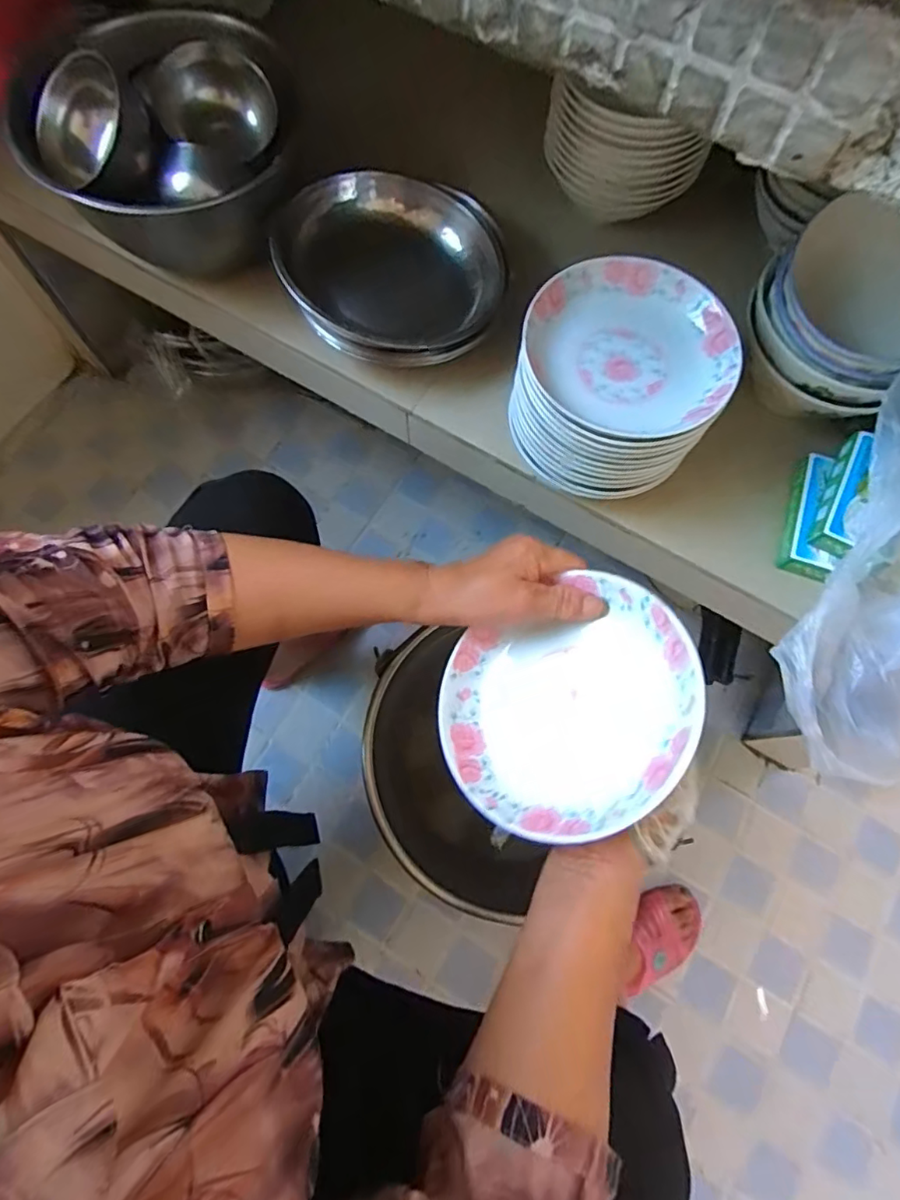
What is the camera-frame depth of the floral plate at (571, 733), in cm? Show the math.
Edge pixels: (571, 570), (571, 846)
Real span parallel to the image plane ≈ 18.0 cm
Apparent span = 846 − 570 = 276 px
Focal length ≈ 560 px
Depth = focal length × real span / apparent span = 560 × 18.0 / 276 = 36.5 cm
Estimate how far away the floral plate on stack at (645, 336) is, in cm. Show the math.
Edge pixels: (522, 347), (742, 347)
Real span parallel to the image plane ≈ 18.4 cm
Apparent span = 742 − 522 = 220 px
Depth = focal length × real span / apparent span = 560 × 18.4 / 220 = 46.8 cm
